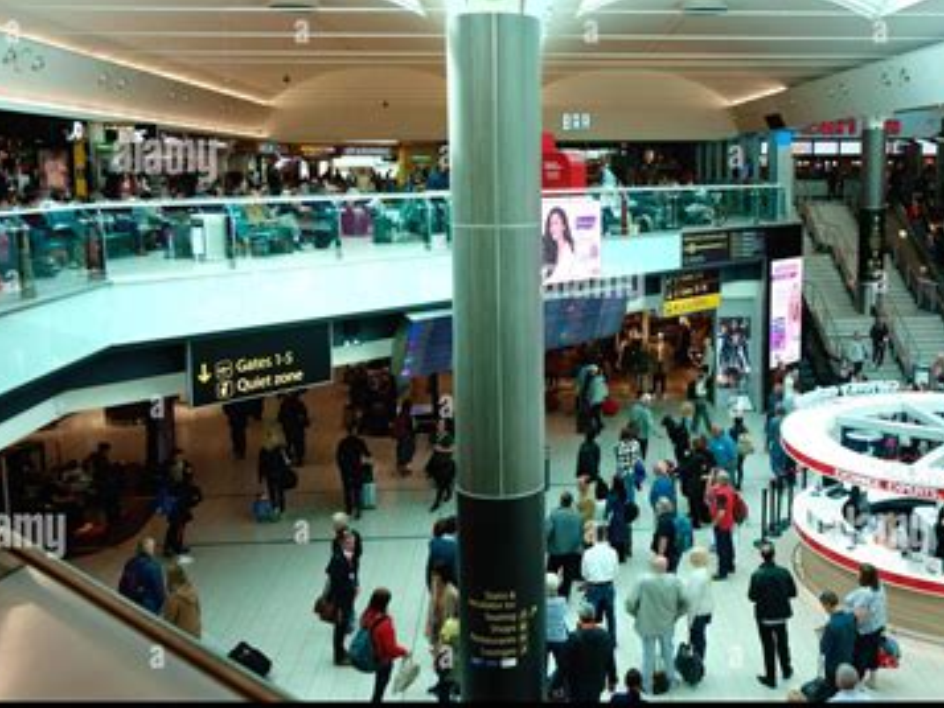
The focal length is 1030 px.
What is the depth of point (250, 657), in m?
7.043
